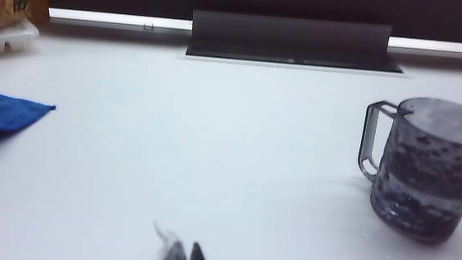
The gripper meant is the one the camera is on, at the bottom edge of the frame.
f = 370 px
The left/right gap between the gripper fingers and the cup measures 16 centimetres to the right.
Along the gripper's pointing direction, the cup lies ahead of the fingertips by 16 centimetres.
